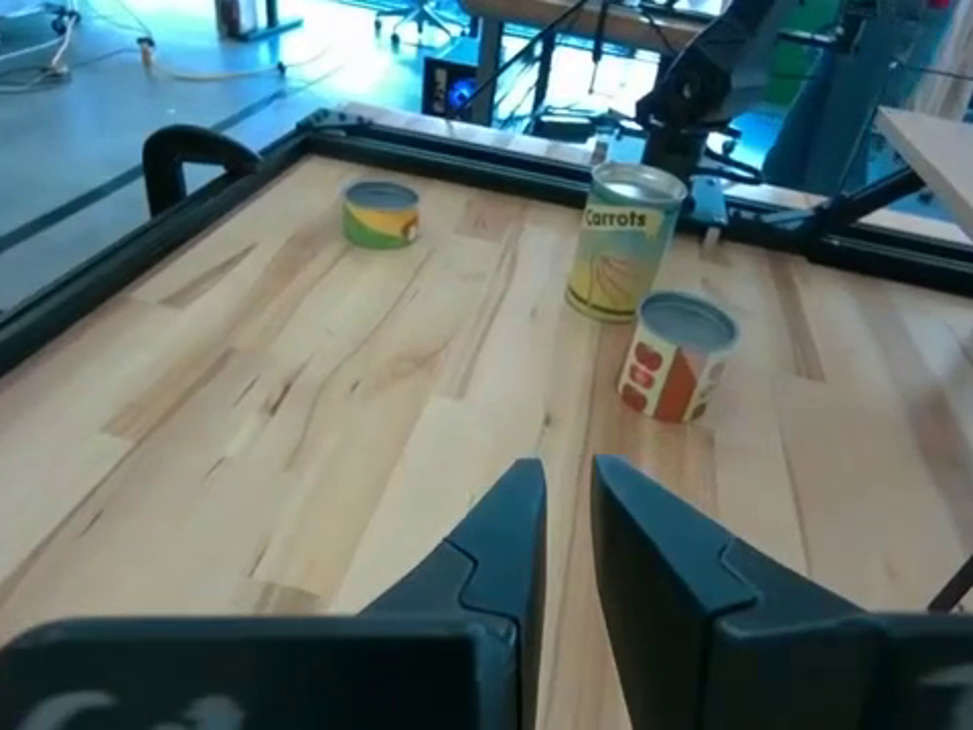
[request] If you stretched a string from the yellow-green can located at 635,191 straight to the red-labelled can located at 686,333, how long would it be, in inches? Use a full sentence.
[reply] The vector from the yellow-green can located at 635,191 to the red-labelled can located at 686,333 has a length of 4.5 in.
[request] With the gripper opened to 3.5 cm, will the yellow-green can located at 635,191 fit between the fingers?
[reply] no
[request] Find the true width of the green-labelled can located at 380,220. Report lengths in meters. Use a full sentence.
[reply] From the image, the width of the green-labelled can located at 380,220 is estimated at 0.059 m.
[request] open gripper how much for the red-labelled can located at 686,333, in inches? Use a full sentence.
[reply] The red-labelled can located at 686,333 is roughly 2.2 in across.
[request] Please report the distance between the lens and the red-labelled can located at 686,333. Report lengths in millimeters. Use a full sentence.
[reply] The red-labelled can located at 686,333 sits 391 mm from the camera.
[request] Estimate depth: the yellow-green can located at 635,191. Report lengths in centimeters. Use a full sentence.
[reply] The estimated depth of the yellow-green can located at 635,191 from the camera is 44.5 cm.
